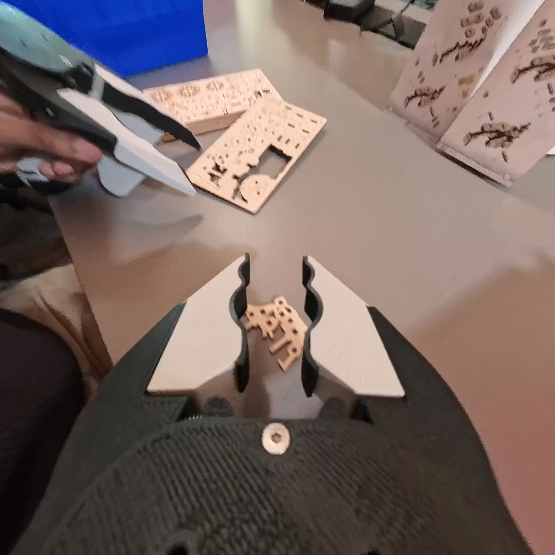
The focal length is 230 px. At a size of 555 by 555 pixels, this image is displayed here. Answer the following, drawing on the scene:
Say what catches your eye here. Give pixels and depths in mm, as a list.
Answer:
- blue box (120, 29): 308 mm
- single sheet (258, 162): 254 mm

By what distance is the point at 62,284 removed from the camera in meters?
0.287

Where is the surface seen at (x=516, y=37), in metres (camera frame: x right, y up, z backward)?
(0.215, 0.216, -0.210)

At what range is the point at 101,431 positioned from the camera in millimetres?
54

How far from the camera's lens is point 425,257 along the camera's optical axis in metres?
0.206

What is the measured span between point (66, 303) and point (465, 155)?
1.577 feet

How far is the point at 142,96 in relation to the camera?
0.733 ft

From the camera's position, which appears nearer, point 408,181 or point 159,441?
point 159,441

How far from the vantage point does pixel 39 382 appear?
183 millimetres

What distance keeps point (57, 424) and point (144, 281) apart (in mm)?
124

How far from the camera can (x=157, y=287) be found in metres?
0.192

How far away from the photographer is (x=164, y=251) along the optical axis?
8.20 inches

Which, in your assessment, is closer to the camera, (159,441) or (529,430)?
(159,441)

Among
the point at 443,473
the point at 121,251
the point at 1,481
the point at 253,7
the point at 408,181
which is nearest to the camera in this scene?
the point at 443,473

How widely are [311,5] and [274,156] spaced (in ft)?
1.631

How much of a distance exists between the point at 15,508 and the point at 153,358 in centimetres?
18.1

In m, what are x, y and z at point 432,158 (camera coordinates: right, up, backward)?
(0.178, 0.136, -0.267)

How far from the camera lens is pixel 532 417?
0.149 metres
